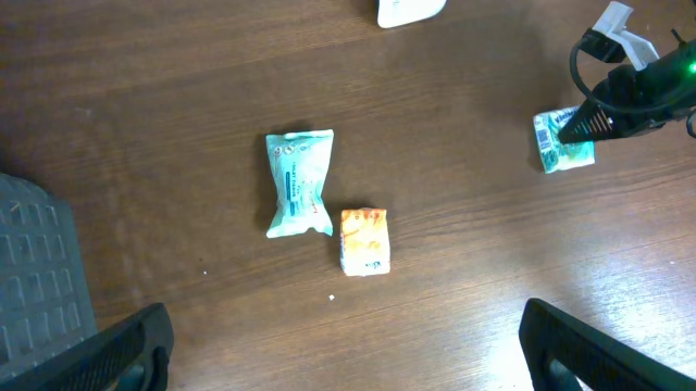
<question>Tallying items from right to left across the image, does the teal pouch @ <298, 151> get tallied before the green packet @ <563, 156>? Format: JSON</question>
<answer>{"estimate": "no"}</answer>
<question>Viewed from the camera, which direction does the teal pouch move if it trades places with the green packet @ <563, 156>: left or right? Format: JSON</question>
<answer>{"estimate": "right"}</answer>
